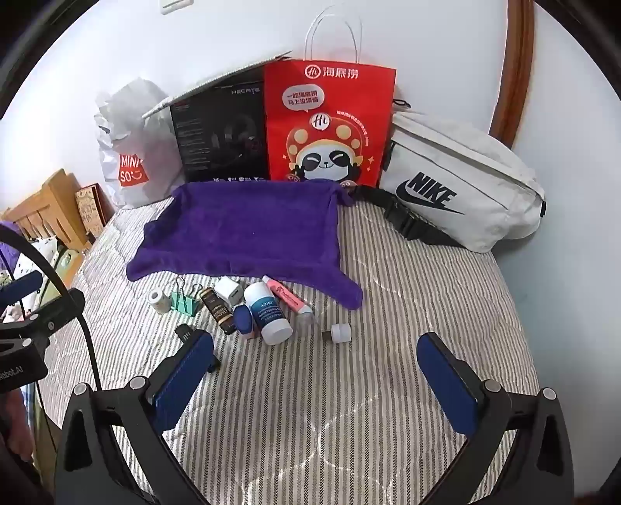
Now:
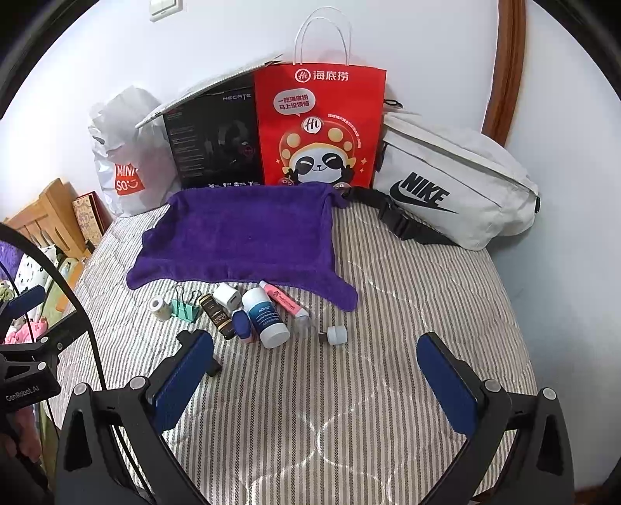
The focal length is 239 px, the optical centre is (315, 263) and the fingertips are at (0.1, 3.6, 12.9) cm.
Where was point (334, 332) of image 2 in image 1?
[338, 330]
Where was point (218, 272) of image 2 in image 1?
[220, 266]
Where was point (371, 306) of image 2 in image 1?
[375, 304]
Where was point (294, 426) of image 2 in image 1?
[294, 426]
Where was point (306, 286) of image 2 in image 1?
[310, 283]
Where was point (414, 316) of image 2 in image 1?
[420, 316]
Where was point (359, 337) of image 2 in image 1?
[363, 336]
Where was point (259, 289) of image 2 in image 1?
[262, 284]
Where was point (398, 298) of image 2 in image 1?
[403, 298]
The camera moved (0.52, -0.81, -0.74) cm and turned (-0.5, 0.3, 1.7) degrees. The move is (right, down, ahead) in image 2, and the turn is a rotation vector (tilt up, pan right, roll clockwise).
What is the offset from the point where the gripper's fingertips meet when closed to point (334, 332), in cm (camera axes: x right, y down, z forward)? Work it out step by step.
In image 1: (338, 330)
Lens distortion: small
Without the rotation = (338, 330) rotated by (0.5, -0.3, -1.7) degrees = (339, 327)
Disparity in x = 339 - 334 = 5 px, too small to triangulate
Estimated depth ≈ 28.0 cm
Right of the camera ≈ 2.3 cm
Down from the camera ≈ 8.3 cm
From the fingertips = (right, down, depth) - fingertips = (2.3, 8.3, 28.0) - (0.1, 3.6, 12.9) = (2.2, 4.7, 15.1) cm
Between the fingers? no
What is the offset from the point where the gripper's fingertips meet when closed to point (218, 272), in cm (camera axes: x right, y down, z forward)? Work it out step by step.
In image 1: (220, 266)
Lens distortion: small
Without the rotation = (220, 266) rotated by (0.5, -0.3, -1.7) degrees = (219, 267)
Disparity in y = 267 - 272 = -5 px, too small to triangulate
Estimated depth ≈ 33.5 cm
Right of the camera ≈ -14.4 cm
Down from the camera ≈ 1.3 cm
From the fingertips = (right, down, depth) - fingertips = (-14.4, 1.3, 33.5) - (0.1, 3.6, 12.9) = (-14.5, -2.3, 20.6) cm
Between the fingers? no
